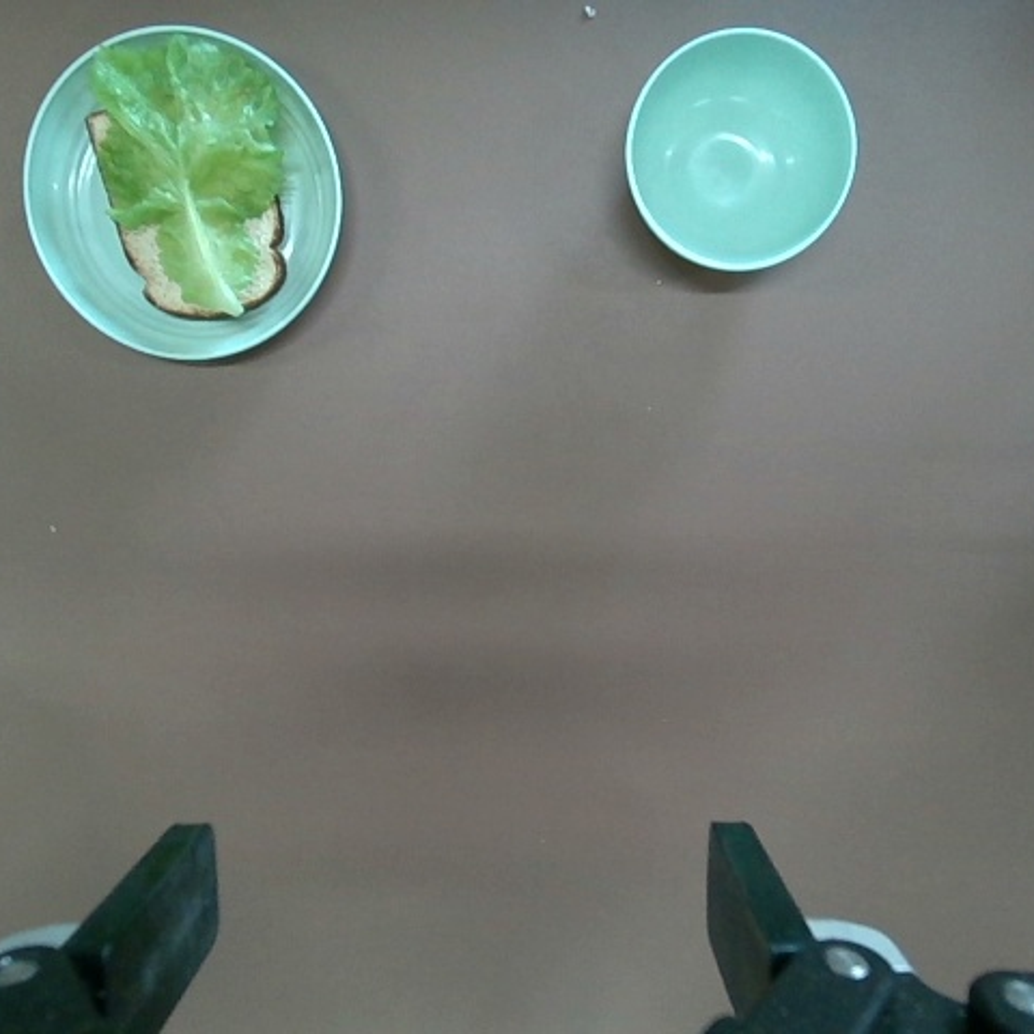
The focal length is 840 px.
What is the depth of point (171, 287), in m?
0.525
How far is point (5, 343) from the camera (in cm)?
55.6
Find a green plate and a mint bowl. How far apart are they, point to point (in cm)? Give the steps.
Green plate: pixel (63, 188), depth ≈ 52.6 cm
Mint bowl: pixel (742, 149), depth ≈ 52.0 cm
Difference in the image plane ≈ 43.0 cm
Depth difference = 52.6 − 52.0 = 0.6 cm
Total distance = √(difference in the image plane² + depth difference²) = √(43.0² + 0.6²) = 43.0 cm
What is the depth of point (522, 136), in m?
0.531
